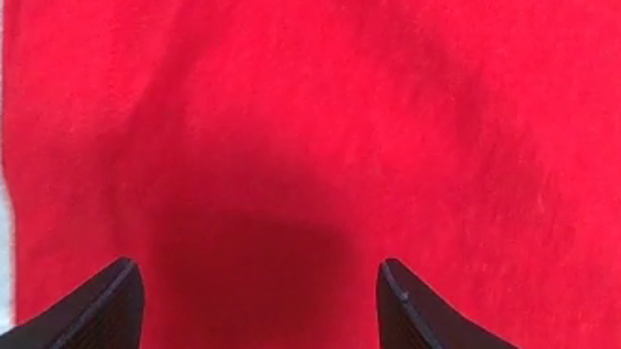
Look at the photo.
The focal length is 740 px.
Fingertips to the red cloth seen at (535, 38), what's the distance?

7.8 centimetres

